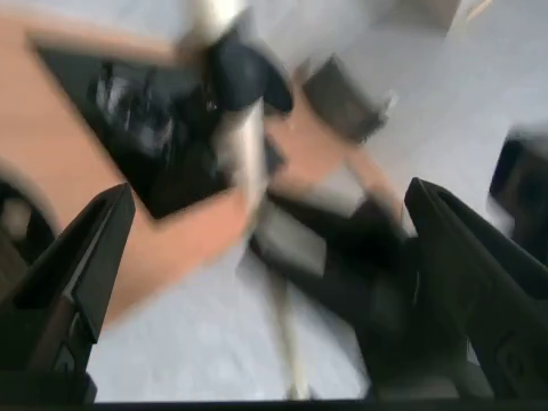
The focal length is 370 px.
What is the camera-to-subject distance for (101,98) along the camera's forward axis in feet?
2.246

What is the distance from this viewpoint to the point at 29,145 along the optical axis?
1.659 feet

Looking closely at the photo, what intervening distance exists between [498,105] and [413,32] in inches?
19.20

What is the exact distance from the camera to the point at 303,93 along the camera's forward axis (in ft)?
5.012

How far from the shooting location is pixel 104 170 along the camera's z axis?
599 millimetres

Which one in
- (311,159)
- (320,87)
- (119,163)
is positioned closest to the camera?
(119,163)

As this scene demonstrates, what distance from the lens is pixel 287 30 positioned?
4.319 ft

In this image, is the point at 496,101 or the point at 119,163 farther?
the point at 496,101

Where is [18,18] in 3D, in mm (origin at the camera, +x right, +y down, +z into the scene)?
(-456, -335, 630)

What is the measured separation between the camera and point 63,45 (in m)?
0.687

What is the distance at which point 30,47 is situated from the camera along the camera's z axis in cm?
61.4

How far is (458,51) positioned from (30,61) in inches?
60.72

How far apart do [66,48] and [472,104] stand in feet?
4.378

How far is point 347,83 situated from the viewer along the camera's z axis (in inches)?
61.23

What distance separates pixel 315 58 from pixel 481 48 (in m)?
0.650

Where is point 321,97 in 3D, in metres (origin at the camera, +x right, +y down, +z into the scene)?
(0.191, -0.441, 1.555)

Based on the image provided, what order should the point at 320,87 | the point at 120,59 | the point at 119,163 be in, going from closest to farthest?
1. the point at 119,163
2. the point at 120,59
3. the point at 320,87

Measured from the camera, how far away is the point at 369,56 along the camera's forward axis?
1.592 meters

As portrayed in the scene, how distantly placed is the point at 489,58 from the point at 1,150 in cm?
166.6

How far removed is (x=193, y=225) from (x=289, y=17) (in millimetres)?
913

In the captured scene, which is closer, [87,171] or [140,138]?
[87,171]

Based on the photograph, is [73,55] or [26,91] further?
[73,55]

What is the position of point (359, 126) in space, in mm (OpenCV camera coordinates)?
(326, -307, 1480)
